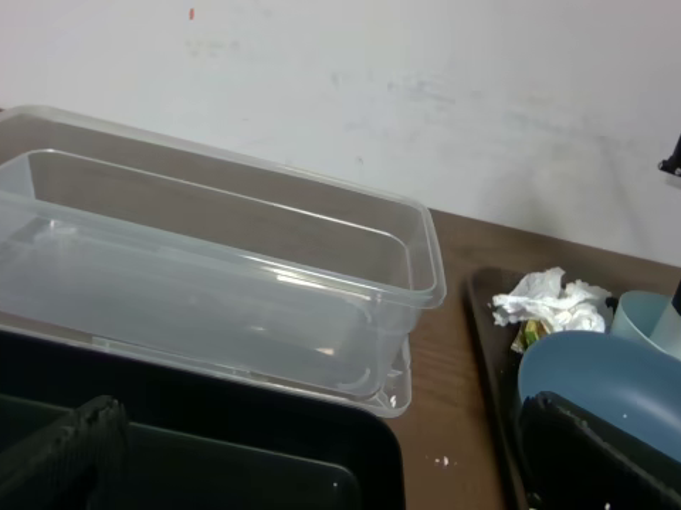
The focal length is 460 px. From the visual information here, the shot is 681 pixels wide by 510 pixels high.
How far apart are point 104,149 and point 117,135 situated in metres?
0.018

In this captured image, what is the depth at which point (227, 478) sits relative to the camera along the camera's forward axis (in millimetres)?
251

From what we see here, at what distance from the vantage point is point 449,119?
57.1cm

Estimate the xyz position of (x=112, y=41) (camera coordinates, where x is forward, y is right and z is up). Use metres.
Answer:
(0.530, -0.269, 0.252)

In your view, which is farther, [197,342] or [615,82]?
[615,82]

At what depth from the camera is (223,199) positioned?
0.393m

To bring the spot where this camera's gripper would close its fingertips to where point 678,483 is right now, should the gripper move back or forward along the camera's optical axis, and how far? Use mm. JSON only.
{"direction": "back", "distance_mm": 33}

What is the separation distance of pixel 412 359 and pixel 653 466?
30.5 centimetres

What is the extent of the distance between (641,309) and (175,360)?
398 mm

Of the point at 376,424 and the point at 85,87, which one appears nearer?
the point at 376,424

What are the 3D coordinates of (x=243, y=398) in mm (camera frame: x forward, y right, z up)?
(253, -54, -80)

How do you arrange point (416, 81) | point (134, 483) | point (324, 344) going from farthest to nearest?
point (416, 81)
point (324, 344)
point (134, 483)

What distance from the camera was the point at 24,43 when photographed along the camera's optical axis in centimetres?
53.3

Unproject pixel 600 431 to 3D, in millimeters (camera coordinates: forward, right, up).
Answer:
(74, 41, -28)

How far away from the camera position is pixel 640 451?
6.9 cm

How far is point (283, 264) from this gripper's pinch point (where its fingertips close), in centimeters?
16.4

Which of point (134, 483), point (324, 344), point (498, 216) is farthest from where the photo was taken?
point (498, 216)

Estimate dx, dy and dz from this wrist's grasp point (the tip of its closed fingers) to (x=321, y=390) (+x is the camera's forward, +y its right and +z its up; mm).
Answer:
(217, -8, -58)

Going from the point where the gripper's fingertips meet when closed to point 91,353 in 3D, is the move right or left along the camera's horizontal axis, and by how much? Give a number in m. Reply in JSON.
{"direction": "left", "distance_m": 0.131}

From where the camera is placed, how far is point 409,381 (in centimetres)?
32.7

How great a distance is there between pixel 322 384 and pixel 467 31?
1.394 ft

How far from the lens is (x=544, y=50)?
53.0cm

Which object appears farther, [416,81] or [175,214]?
[416,81]

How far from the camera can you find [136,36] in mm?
526

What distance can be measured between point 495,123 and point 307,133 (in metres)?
0.233

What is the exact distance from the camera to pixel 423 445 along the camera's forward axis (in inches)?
11.75

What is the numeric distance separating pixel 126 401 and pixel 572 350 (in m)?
0.317
